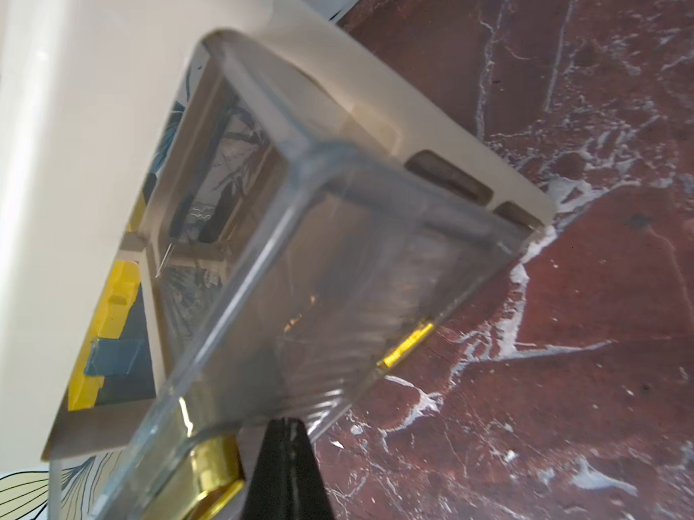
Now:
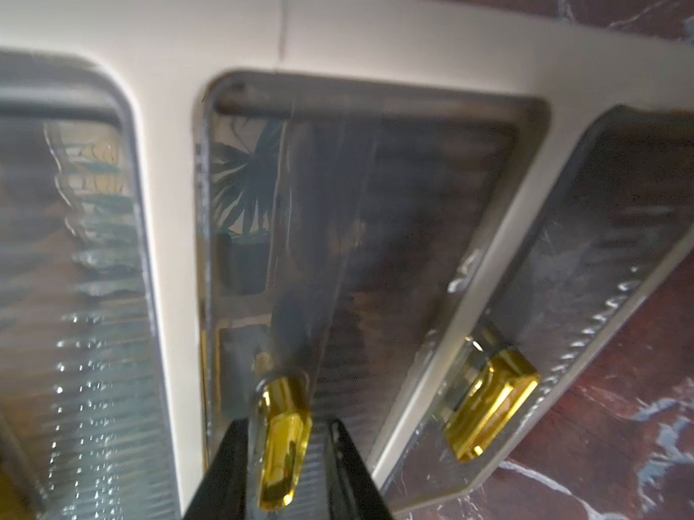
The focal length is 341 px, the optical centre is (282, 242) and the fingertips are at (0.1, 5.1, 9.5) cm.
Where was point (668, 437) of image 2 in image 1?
[470, 350]
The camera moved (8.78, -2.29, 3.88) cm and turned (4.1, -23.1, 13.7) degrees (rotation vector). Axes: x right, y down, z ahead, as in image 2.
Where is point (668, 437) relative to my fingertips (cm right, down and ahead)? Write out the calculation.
Same point in image 1: (470, 350)
Lens distortion: small
With the camera's turn undone = (470, 350) rotated by (-4.1, 23.1, -13.7) degrees = (768, 340)
Shift in x = 768 - 668 = 100 px
Pixels from centre = 768 - 282 = 486 px
Depth = (focal length * move right - pixels from centre * move ahead) / shift = (341 * 8.78 - 486 * 3.88) / 100 = (2993.98 - 1885.68) / 100 = 1108.3 / 100 = 11.1 cm
Right of the camera ≈ 12.6 cm
Down from the camera ≈ 6.0 cm
From the fingertips = (right, down, depth) - fingertips = (12.6, 6.0, 11.1) - (0.1, 5.1, 9.5) = (12.5, 0.9, 1.6) cm
Would closing now pinch that exact spot? no
